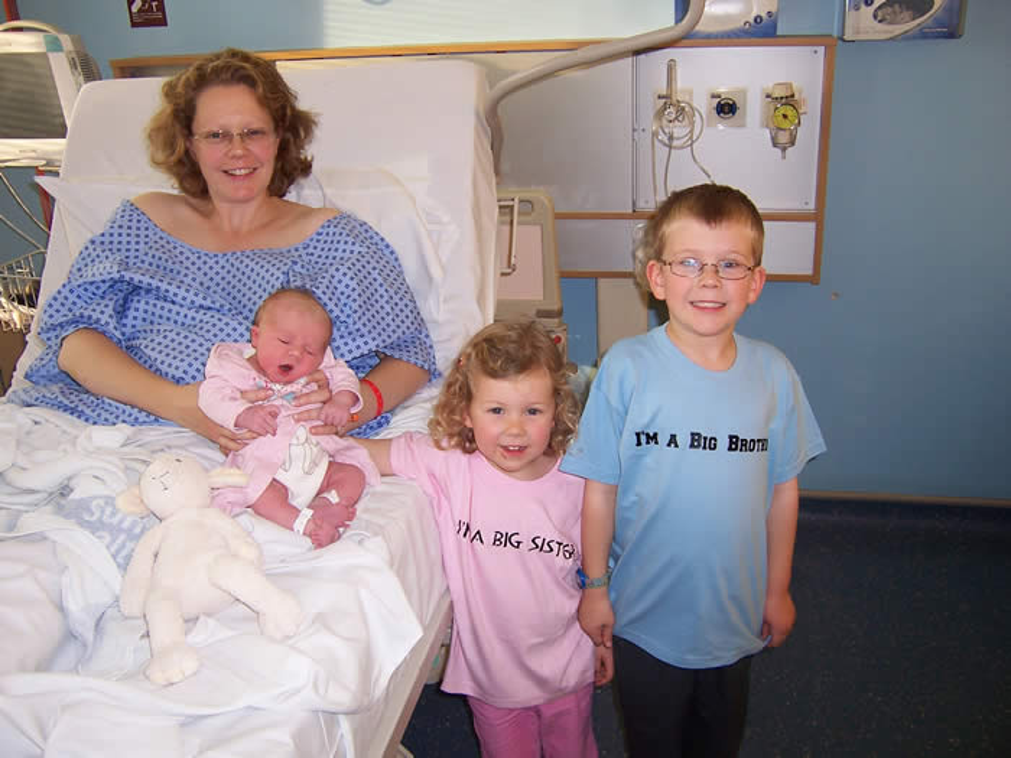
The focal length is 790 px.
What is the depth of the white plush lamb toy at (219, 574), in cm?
99.0
